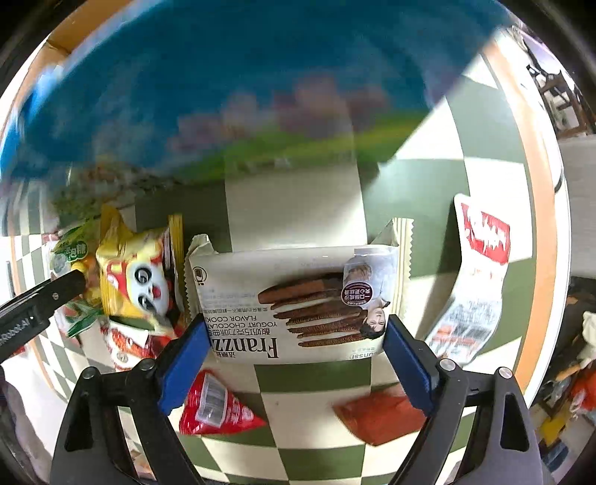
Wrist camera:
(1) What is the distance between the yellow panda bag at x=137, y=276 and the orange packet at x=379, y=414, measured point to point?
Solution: roughly 18.5 centimeters
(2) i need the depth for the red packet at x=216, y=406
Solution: roughly 11.7 centimeters
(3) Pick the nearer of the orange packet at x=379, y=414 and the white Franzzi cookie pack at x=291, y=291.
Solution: the white Franzzi cookie pack
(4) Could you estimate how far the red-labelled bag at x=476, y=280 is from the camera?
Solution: roughly 11.7 centimeters
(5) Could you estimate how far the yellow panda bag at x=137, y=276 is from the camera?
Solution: roughly 10.6 centimeters
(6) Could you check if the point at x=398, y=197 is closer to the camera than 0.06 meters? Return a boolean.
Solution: false
